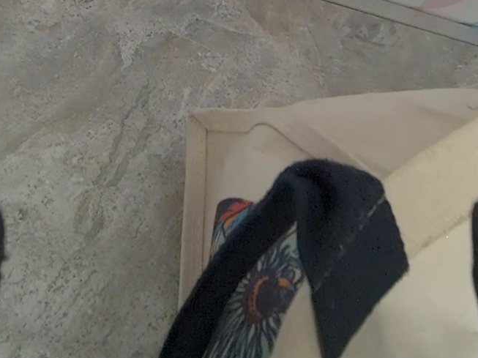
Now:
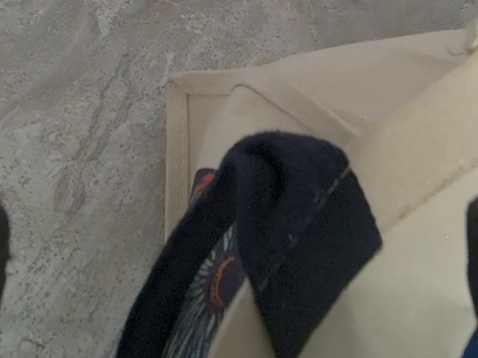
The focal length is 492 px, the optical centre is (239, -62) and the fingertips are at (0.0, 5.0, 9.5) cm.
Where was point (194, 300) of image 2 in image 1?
[233, 312]
